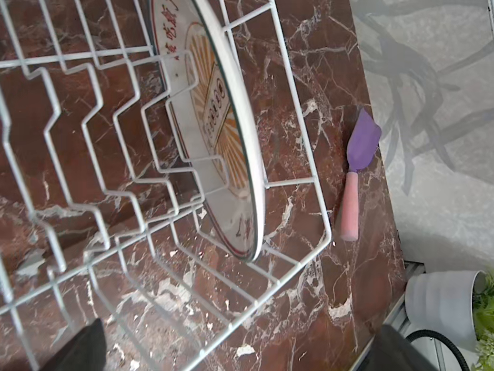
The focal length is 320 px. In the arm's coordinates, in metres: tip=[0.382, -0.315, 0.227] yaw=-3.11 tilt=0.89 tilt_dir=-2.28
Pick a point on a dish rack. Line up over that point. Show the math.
Dish rack: pixel (78, 265)
Going straight down, the gripper lands at: (62, 261)
Offset right in the image ≈ 0.013 m
Offset up in the image ≈ -0.004 m
Image right, in the arm's axes = (cos(yaw), sin(yaw)) = (cos(-3.11), sin(-3.11)) = (-1.000, -0.032)
Image up, in the arm's axes = (-sin(yaw), cos(yaw)) = (0.032, -1.000)
Move = offset right × image right + offset up × image up = 0.013 × (-1.000, -0.032) + (-0.004) × (0.032, -1.000) = (-0.013, 0.004) m
New position = tip + move = (0.382, -0.315) + (-0.013, 0.004) = (0.369, -0.311) m
Length of the move = √((-0.013)² + 0.004²) = 0.014 m
Lined up to begin with (within 0.02 m)? 0.014 < 0.02, so yes
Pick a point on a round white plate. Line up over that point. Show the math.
Round white plate: pixel (212, 110)
Going straight down, the gripper lands at: (62, 261)
Offset right in the image ≈ 0.075 m
Offset up in the image ≈ 0.108 m
Image right, in the arm's axes = (cos(yaw), sin(yaw)) = (cos(-3.11), sin(-3.11)) = (-1.000, -0.032)
Image up, in the arm's axes = (-sin(yaw), cos(yaw)) = (0.032, -1.000)
Move = offset right × image right + offset up × image up = 0.075 × (-1.000, -0.032) + 0.108 × (0.032, -1.000) = (-0.072, -0.110) m
New position = tip + move = (0.382, -0.315) + (-0.072, -0.110) = (0.310, -0.425) m
Length of the move = √((-0.072)² + (-0.110)²) = 0.131 m
Lined up to begin with (within 0.02 m)? 0.131 ≥ 0.02, so no
